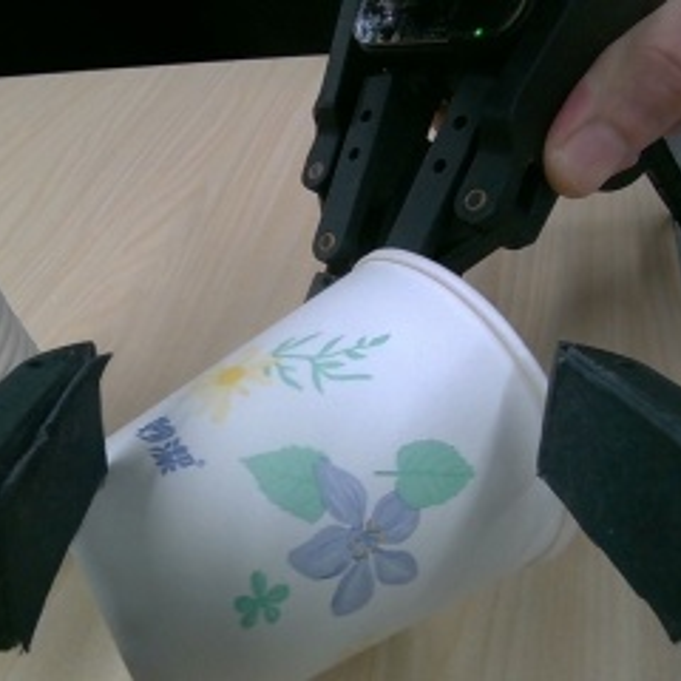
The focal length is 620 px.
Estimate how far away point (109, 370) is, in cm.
26.8
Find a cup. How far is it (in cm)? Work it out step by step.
Pixel: (322, 497)
Endpoints: (95, 590), (537, 364)
Size in pixels = √((537 − 95)² + (590 − 364)²) = 496 px
True size ≈ 7.6 cm
Distance = focal length × true size / size in pixels = 620 × 7.6 / 496 = 9.5 cm
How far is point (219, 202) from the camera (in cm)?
35.2
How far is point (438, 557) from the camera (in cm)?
9.3
